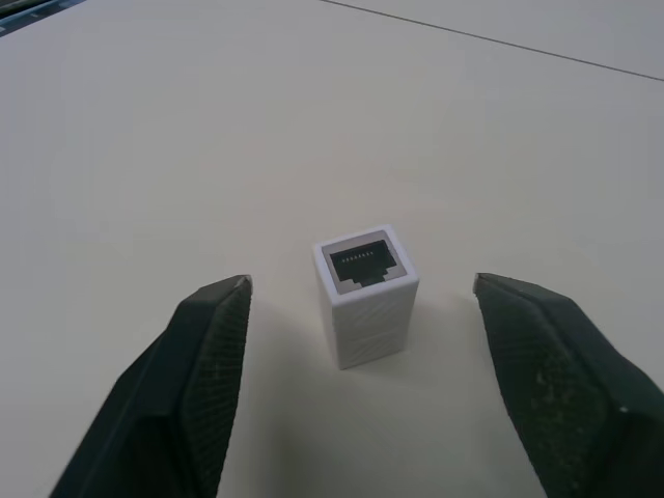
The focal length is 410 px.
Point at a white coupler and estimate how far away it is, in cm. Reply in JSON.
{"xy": [366, 294], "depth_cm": 8.7}
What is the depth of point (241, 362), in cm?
9.0
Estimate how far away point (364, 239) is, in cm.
9.9
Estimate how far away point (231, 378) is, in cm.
8.1
